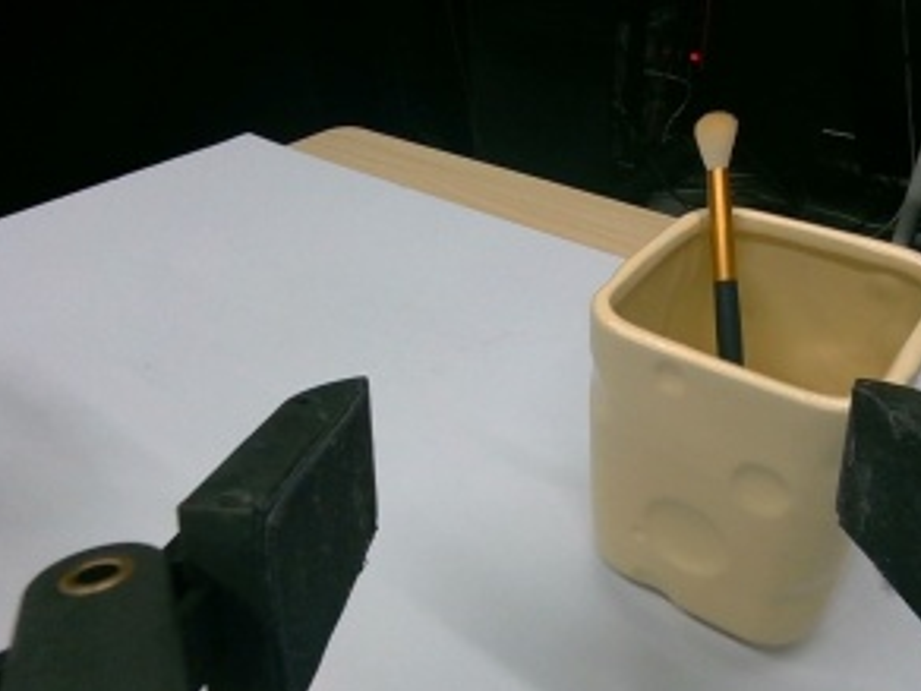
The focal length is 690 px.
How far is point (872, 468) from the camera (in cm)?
9.2
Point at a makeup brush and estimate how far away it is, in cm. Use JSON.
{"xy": [727, 282], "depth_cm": 21.3}
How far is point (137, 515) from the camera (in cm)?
27.3
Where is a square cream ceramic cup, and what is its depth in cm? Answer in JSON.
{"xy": [717, 433], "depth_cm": 16.9}
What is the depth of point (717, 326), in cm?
21.5
